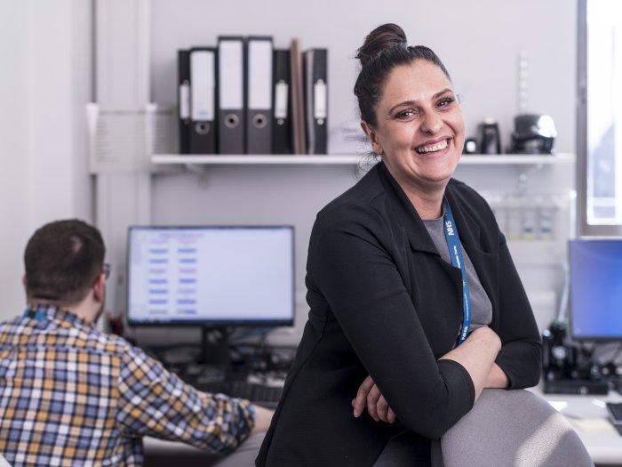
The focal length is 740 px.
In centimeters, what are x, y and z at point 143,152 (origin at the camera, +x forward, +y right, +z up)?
(274, -62, 30)

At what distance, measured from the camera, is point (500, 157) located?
8.27 feet

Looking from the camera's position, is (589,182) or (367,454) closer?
(367,454)

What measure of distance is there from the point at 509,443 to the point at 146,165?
1969mm

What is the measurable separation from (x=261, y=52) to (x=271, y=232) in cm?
61

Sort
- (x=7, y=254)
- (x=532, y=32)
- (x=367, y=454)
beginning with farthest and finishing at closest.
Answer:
(x=532, y=32) → (x=7, y=254) → (x=367, y=454)

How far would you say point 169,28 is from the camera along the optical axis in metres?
2.78

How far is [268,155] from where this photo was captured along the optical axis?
8.36 feet

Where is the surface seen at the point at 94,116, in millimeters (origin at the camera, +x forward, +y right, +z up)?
(2723, -800, 434)

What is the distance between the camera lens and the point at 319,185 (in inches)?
109

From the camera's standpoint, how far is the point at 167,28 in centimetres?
278

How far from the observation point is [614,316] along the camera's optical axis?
246 cm

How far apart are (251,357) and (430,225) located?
1431 mm

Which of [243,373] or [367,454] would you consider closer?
[367,454]

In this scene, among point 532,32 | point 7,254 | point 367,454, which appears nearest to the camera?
point 367,454

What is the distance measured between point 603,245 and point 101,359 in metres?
1.67

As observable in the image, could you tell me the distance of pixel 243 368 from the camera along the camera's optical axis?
2.54 meters

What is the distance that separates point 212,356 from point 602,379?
4.21ft

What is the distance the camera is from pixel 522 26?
2691mm

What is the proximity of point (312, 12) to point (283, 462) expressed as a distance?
1914 mm

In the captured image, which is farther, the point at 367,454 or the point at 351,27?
the point at 351,27

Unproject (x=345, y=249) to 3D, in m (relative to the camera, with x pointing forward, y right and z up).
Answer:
(1.16, 0.05, -0.03)

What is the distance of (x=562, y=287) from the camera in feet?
8.82
